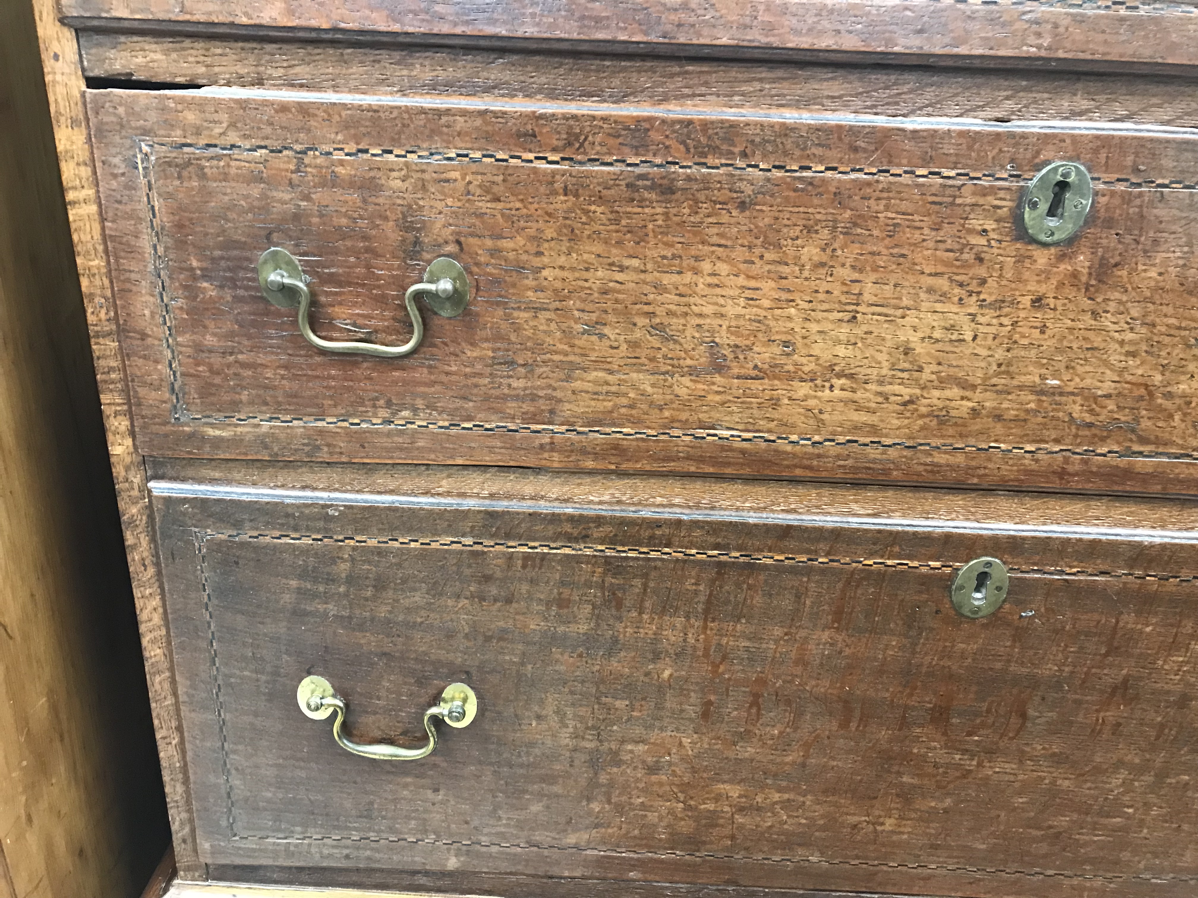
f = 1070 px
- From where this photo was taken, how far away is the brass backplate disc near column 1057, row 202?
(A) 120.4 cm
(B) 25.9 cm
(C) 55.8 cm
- C
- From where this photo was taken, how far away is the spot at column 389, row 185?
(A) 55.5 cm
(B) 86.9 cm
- A
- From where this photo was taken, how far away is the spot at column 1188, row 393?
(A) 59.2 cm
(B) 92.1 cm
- A
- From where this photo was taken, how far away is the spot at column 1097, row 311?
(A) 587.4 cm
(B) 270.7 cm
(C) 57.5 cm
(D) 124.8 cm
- C
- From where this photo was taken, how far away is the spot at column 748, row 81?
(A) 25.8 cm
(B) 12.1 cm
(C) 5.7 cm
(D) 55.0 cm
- D
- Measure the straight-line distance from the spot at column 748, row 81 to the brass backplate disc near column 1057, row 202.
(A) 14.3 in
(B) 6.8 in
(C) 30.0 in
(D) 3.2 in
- B
